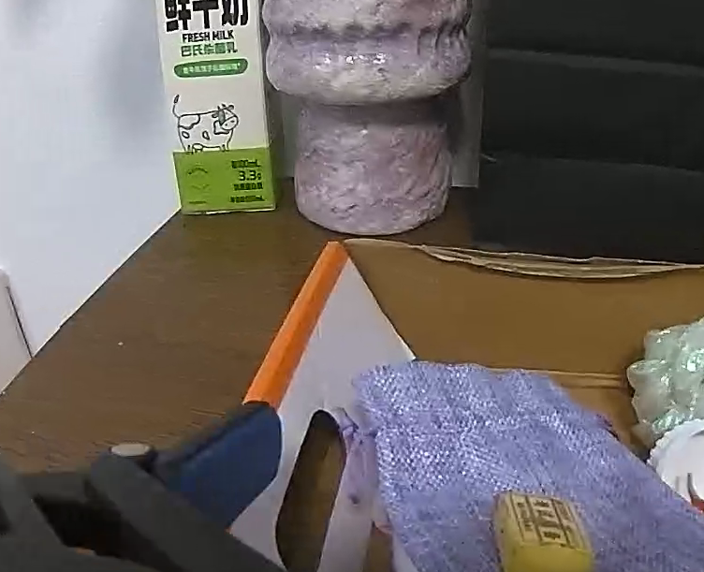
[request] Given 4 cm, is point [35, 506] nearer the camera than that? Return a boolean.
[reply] false
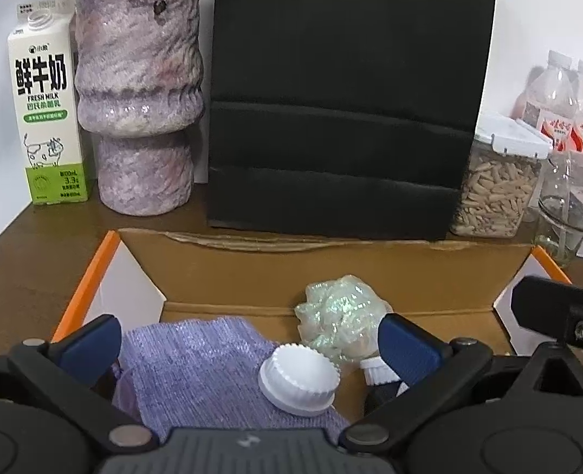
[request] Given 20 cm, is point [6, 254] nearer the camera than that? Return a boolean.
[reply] false
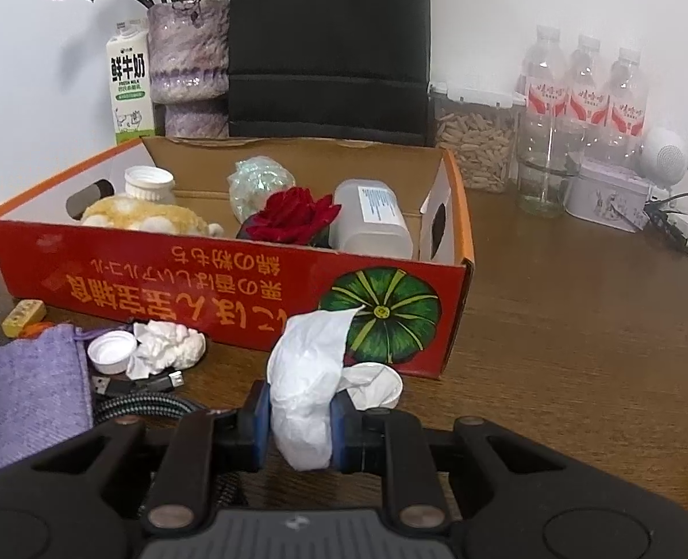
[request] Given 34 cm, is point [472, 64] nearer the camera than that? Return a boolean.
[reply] false
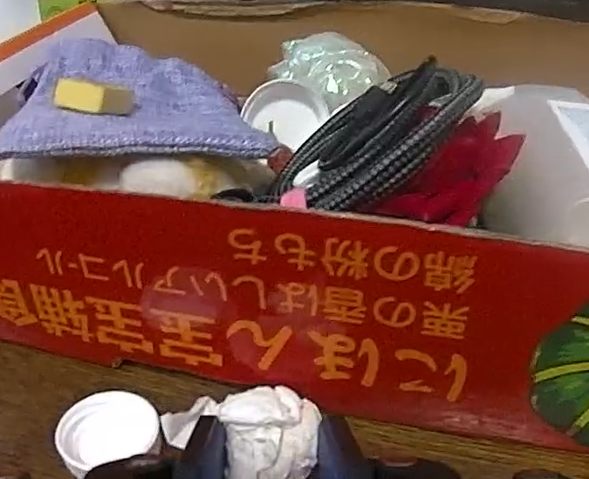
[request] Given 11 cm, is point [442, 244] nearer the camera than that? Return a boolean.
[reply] false
